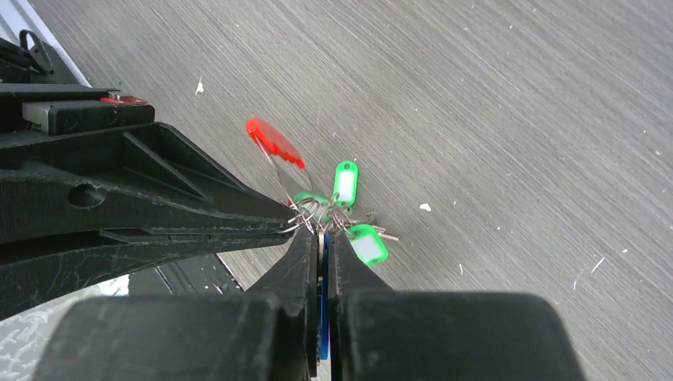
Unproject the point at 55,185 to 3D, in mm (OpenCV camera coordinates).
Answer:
(-80, -3, 98)

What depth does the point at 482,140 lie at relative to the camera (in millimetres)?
325

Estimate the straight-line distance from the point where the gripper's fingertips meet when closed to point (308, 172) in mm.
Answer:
207

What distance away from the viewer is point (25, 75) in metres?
0.338

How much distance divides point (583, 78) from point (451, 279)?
22.4cm

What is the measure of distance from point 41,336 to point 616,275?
0.580 meters

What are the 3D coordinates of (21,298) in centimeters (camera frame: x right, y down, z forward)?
(-9.5, 3.2, 10.4)

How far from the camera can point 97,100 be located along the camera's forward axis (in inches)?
5.53

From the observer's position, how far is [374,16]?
36.0cm

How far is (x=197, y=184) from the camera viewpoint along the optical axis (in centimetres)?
14.8

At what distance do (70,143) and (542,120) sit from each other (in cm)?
35.3

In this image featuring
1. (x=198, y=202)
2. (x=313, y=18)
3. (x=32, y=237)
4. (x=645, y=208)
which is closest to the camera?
(x=32, y=237)

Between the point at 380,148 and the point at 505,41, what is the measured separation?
0.160 meters

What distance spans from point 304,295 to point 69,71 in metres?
0.499

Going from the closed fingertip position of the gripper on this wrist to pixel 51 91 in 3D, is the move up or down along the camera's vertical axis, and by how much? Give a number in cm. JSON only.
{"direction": "up", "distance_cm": 5.5}

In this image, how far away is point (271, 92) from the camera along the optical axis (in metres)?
0.370

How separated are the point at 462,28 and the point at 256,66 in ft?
0.715

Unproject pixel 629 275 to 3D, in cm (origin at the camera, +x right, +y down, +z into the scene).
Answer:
(25.3, 6.9, 28.9)

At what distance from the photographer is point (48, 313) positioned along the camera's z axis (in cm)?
38.0

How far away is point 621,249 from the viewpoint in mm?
293

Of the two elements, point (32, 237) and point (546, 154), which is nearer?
point (32, 237)

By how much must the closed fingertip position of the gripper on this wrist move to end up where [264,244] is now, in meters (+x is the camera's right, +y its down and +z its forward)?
(-0.027, 0.004, 0.001)

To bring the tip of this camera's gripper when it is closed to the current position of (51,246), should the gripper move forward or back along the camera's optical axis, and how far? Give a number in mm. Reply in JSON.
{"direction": "back", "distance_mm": 43}

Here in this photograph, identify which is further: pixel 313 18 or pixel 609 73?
pixel 313 18

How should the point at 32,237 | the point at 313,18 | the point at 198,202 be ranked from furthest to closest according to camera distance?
the point at 313,18
the point at 198,202
the point at 32,237

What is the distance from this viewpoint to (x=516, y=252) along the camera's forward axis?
0.307 meters

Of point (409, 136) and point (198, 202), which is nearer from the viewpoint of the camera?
point (198, 202)
